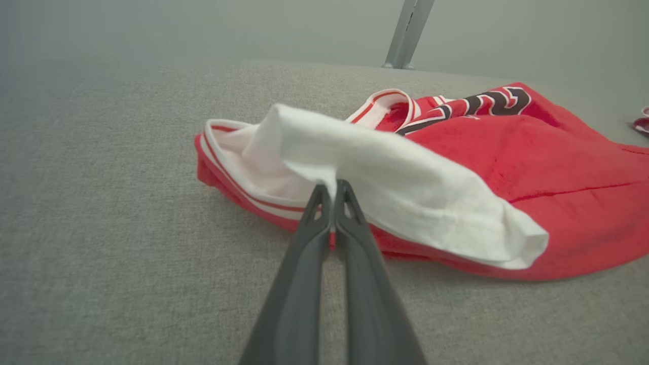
Depth of pixel [212, 268] from the viewer, in centimetres? Reply in plain English. Looks like 13.1 cm.
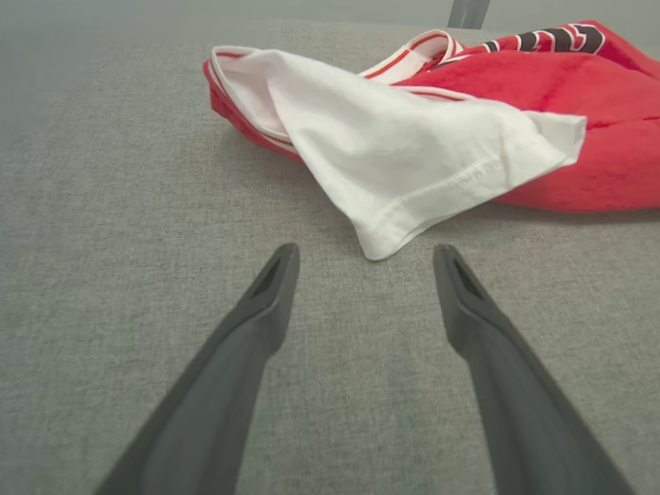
Depth of pixel [23, 58] from the viewer, in centimetres? Reply in plain English. Looks like 27.0 cm.
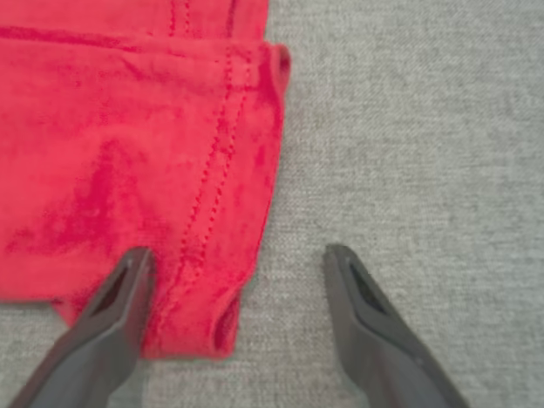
Depth of pixel [450, 226] from the viewer, in centimetres? Reply in plain English. Looks like 10.5 cm.
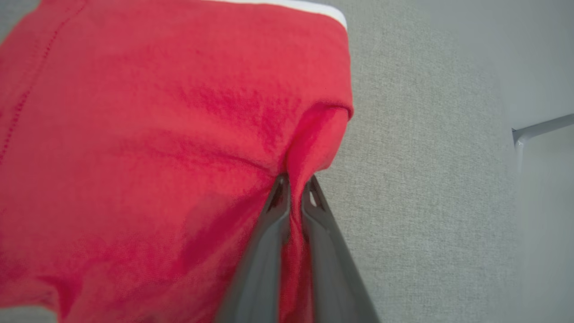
Depth of pixel [113, 108] from the viewer, in centimetres? Reply in plain English. Looks like 11.0 cm.
